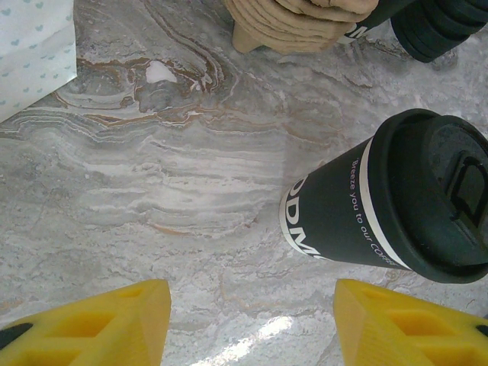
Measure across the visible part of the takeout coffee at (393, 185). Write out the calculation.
True size ≈ 8.2 cm
Edge pixels: (378, 266), (409, 110)
Size in the image = √((409 − 378)² + (266 − 110)²) = 159 px
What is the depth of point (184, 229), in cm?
19.8
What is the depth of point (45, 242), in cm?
16.2
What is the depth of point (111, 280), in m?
0.172
